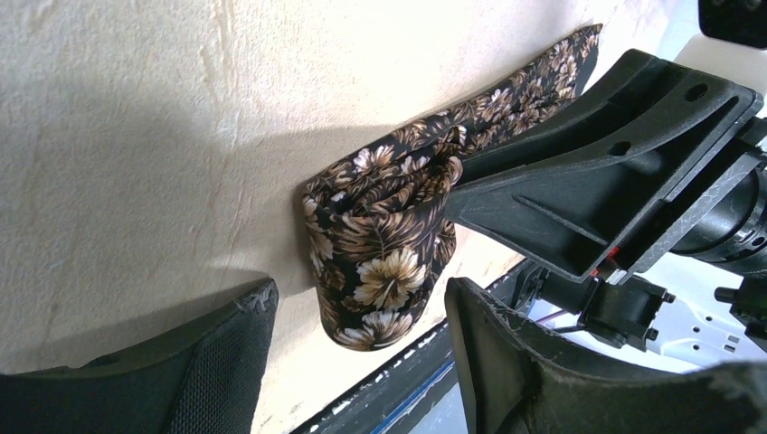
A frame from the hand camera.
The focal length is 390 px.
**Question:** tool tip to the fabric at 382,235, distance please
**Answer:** 3.3 cm.

